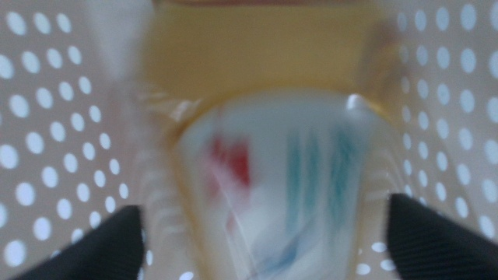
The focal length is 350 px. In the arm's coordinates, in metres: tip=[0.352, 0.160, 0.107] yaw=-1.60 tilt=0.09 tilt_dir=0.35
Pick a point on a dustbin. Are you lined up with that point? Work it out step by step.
Dustbin: at (47, 117)
Spot straight below the gripper: (262, 119)
Offset right in the picture ~ -0.109 m
Offset up in the picture ~ 0.027 m
Picture right, in the arm's axes = (cos(yaw), sin(yaw)) = (cos(-1.60), sin(-1.60)) = (-0.029, -1.000)
Picture up, in the arm's axes = (-sin(yaw), cos(yaw)) = (1.000, -0.029)
Move = offset right * picture right + offset up * picture up = -0.109 * (-0.029, -1.000) + 0.027 * (1.000, -0.029) = (0.030, 0.108) m
Target = tip + move = (0.352, 0.160) + (0.030, 0.108) = (0.382, 0.268) m
Distance to move = sqrt(0.030**2 + 0.108**2) = 0.112 m
Lined up (within 0.02 m)? 0.112 >= 0.02, so no
